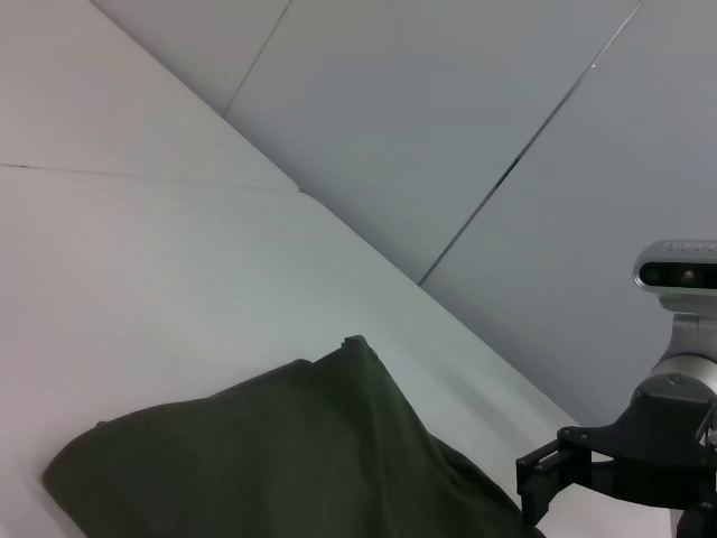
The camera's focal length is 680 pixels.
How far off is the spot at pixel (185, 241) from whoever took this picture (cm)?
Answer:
Around 57.6 cm.
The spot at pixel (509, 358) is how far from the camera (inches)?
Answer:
Around 36.0 in.
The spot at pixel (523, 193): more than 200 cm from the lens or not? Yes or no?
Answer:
No.
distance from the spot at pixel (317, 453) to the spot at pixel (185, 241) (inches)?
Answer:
Around 9.5 in.
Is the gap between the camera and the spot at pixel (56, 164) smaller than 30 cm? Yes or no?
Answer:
No.
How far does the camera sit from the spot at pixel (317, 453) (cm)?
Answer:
Around 41.6 cm.
